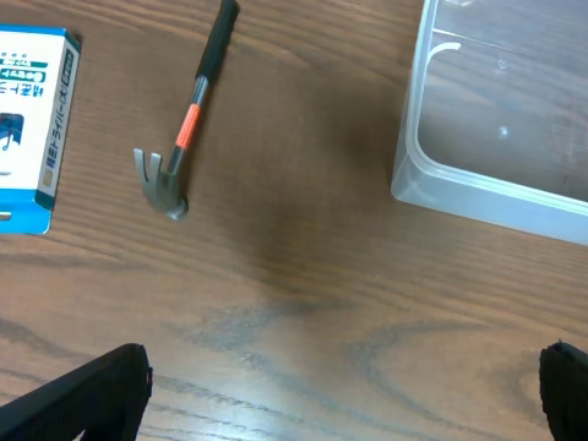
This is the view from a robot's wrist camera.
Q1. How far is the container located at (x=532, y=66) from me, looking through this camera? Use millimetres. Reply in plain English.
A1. In camera coordinates, the container located at (x=532, y=66) has a depth of 353 mm.

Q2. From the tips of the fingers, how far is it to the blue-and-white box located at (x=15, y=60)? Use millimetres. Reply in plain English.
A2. Measured at the fingertips, my distance to the blue-and-white box is 330 mm.

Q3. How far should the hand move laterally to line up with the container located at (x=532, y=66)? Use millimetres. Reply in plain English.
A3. Laterally, the container located at (x=532, y=66) lies away from the gripper tips by 165 mm to the right.

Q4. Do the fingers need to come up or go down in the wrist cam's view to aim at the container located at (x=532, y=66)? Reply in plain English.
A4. For the jaws to point directly at the container located at (x=532, y=66), the camera frame direction is up.

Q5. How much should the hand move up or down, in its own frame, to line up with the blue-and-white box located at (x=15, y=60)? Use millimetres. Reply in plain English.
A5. For the arm to point straight at the blue-and-white box located at (x=15, y=60), its up/down shift in the gripper's own frame is 51 mm up.

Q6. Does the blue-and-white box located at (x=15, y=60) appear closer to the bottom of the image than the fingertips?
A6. No.

